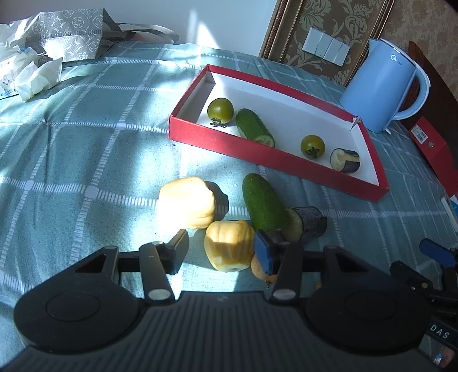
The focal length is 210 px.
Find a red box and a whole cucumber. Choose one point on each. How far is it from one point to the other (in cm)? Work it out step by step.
Red box: pixel (291, 114), depth: about 34.8 cm
Whole cucumber: pixel (266, 209), depth: about 18.6 cm
Difference in the image plane: about 16.6 cm
Depth difference = 34.8 - 18.6 = 16.2 cm
Total distance = sqrt(difference in the image plane^2 + depth difference^2) = sqrt(16.6^2 + 16.2^2) = 23.2 cm
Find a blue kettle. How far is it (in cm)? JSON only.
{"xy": [375, 92], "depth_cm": 38.4}
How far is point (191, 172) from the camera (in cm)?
22.7
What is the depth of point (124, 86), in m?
0.302
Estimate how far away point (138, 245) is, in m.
0.166
